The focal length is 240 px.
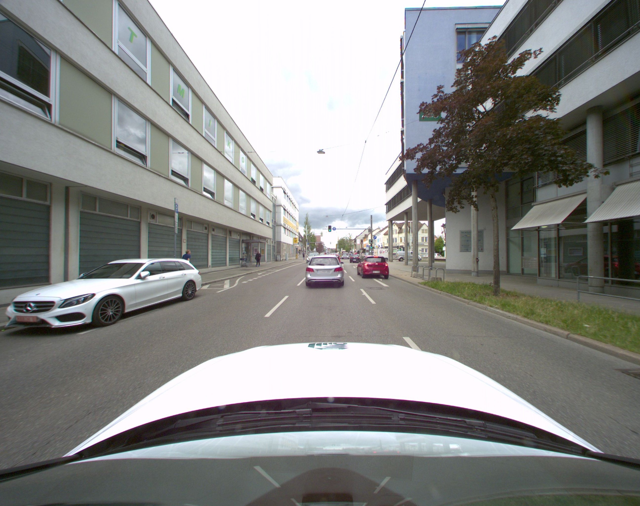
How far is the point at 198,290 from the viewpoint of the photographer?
882 centimetres

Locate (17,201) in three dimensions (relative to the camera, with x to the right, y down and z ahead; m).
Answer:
(-9.38, -1.51, 7.33)

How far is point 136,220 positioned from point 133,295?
775 centimetres

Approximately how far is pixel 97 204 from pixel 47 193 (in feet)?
5.76

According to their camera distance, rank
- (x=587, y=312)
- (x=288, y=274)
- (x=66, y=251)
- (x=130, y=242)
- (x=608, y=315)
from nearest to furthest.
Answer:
1. (x=608, y=315)
2. (x=587, y=312)
3. (x=66, y=251)
4. (x=130, y=242)
5. (x=288, y=274)

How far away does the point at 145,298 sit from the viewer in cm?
636

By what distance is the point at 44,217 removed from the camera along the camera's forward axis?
8014 millimetres

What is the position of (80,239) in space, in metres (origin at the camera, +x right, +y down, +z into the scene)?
(-9.29, -0.47, 9.11)

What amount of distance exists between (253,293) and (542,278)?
1407cm

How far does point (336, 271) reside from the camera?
1043 cm

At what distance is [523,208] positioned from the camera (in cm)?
1882

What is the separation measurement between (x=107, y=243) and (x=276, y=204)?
33.4m

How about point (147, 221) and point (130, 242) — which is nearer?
point (130, 242)

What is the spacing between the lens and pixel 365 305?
279 inches

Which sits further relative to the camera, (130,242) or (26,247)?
(130,242)

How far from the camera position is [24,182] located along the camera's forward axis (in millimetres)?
7685

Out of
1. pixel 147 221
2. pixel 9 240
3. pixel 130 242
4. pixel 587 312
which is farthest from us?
pixel 147 221

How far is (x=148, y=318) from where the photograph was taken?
601 cm

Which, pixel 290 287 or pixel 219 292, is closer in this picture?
pixel 219 292

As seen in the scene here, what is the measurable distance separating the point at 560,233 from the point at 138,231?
21.1 m

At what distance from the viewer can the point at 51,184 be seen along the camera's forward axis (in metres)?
8.18

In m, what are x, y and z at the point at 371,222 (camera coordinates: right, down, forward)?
(7.85, -4.81, 39.72)

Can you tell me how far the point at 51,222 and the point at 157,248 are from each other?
16.9ft
